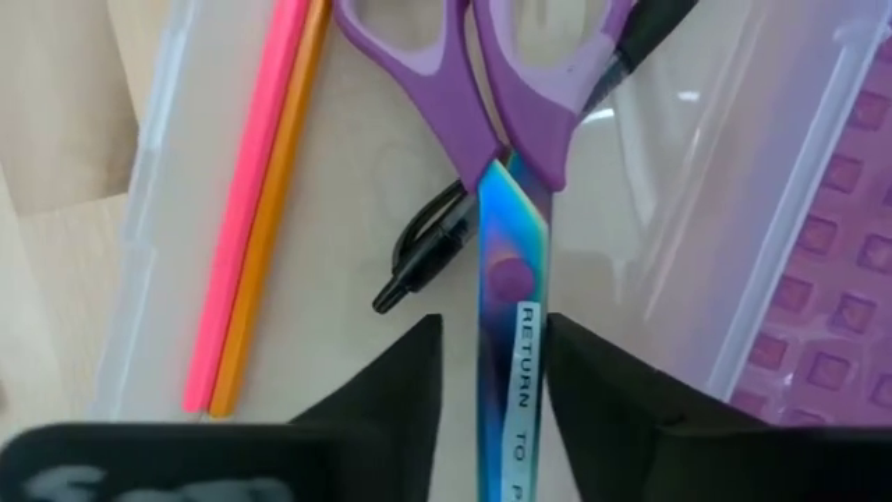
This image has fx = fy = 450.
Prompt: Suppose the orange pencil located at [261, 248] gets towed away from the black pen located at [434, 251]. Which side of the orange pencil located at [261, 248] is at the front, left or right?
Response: left

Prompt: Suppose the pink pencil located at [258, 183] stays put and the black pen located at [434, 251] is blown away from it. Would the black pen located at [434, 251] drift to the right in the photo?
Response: yes

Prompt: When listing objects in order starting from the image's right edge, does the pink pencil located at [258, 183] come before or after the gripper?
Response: after

